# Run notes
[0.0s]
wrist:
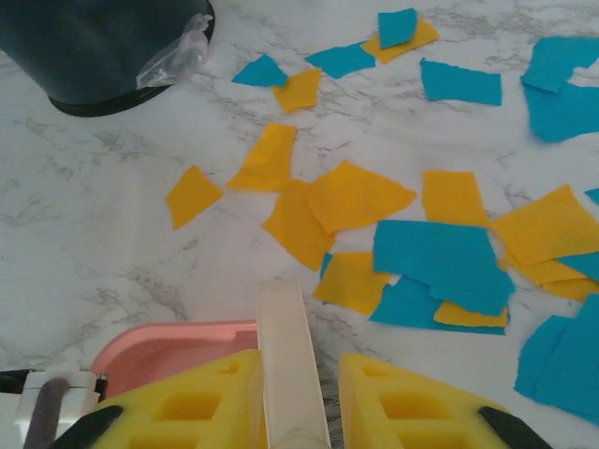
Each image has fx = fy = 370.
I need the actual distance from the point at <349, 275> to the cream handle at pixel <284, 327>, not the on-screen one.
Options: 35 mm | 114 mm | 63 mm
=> 114 mm
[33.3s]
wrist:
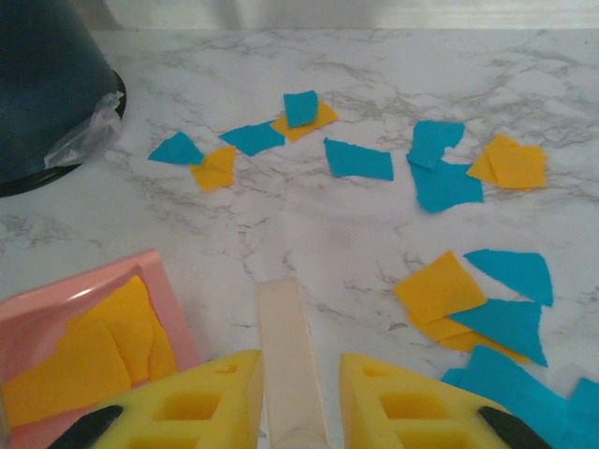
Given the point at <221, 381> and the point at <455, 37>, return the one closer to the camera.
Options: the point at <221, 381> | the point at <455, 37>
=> the point at <221, 381>
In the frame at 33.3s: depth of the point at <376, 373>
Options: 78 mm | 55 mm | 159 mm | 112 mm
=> 78 mm
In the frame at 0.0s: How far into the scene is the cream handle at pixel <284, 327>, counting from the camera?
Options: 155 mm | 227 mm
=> 155 mm
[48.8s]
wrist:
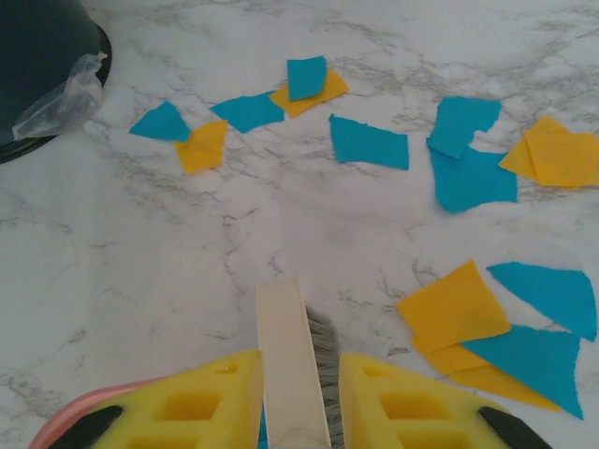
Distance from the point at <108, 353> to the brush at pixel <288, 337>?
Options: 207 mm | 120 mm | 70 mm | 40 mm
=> 207 mm
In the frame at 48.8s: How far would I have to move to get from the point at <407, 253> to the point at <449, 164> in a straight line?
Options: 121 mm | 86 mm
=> 86 mm
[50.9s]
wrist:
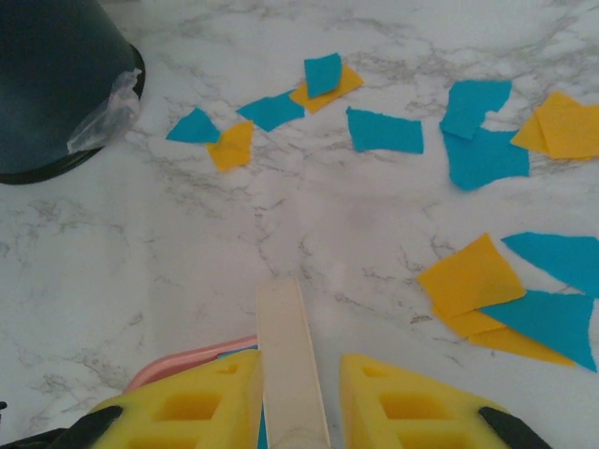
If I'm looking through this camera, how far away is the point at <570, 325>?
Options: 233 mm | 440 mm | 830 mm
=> 233 mm
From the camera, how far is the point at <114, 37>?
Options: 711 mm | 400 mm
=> 400 mm
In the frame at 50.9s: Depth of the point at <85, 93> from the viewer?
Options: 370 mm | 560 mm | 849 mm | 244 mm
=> 370 mm
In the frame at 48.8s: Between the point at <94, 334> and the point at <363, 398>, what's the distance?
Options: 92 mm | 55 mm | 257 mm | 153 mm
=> 257 mm
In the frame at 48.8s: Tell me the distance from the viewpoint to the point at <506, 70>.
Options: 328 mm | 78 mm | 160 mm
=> 328 mm
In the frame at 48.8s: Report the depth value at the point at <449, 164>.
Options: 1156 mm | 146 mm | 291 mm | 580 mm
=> 291 mm
